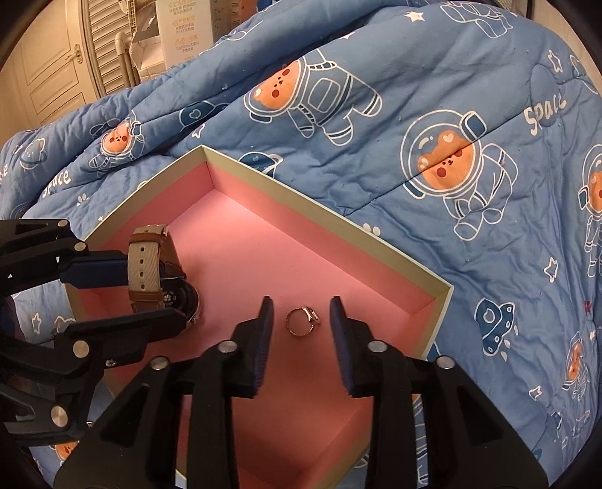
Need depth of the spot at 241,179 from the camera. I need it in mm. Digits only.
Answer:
158
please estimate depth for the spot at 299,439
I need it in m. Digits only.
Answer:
0.096
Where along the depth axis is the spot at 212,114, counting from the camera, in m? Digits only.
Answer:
0.207
